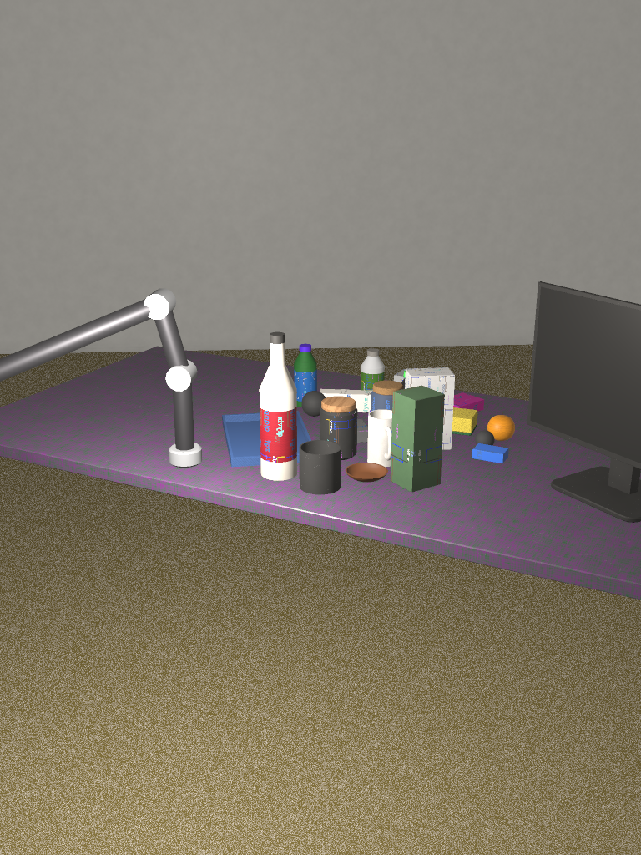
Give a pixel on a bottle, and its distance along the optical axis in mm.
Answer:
[305,372], 2428 mm

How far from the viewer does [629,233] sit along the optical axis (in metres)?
5.589

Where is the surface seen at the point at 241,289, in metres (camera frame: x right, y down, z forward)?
(-0.446, -0.781, 5.533)

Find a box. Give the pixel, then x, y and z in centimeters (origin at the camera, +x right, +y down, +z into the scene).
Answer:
[490,453], at (36.6, 5.7, 211.2)

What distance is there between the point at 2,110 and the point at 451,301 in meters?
2.642

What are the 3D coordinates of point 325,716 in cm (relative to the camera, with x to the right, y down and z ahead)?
(1.3, 71.8, 243.0)

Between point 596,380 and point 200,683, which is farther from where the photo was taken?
point 200,683

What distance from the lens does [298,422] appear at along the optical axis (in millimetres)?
2342

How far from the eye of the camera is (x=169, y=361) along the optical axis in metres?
2.019

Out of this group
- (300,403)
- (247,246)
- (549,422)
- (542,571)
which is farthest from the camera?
(247,246)

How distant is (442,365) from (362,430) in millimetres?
3206

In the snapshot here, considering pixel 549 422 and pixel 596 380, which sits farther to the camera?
pixel 549 422

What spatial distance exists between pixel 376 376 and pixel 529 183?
133.58 inches

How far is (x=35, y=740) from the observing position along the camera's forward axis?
2343 millimetres

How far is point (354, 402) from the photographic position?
2.110 meters

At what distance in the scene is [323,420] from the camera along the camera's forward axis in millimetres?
2104

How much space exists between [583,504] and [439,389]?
412 mm

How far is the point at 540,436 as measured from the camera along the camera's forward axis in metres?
2.267

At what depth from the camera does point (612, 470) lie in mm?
1956
